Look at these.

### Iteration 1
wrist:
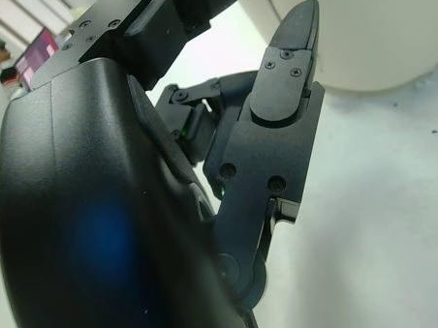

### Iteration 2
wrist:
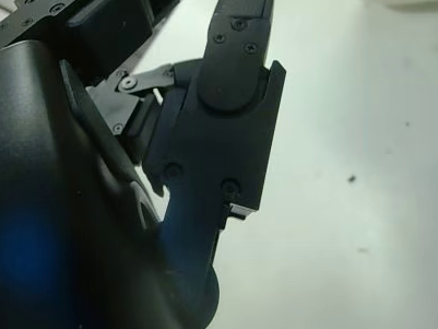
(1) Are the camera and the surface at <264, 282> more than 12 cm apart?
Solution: yes
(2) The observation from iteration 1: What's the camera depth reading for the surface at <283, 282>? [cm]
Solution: 15.3 cm
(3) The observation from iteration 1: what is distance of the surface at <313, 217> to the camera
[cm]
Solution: 16.1 cm
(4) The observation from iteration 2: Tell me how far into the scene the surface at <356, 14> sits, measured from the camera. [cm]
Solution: 24.6 cm
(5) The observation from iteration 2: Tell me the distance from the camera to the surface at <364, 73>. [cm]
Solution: 22.2 cm
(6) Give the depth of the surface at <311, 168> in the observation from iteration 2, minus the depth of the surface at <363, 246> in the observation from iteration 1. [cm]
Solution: 9.2 cm
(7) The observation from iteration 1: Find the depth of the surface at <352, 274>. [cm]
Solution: 13.4 cm
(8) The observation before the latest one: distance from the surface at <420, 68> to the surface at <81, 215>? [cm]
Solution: 18.6 cm
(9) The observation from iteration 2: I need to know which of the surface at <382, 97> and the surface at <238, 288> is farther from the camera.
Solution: the surface at <238, 288>
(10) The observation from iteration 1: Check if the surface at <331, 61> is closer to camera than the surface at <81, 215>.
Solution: no
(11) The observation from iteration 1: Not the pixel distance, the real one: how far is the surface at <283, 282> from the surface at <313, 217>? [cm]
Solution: 3.8 cm
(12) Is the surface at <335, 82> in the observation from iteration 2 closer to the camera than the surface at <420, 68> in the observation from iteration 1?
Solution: no
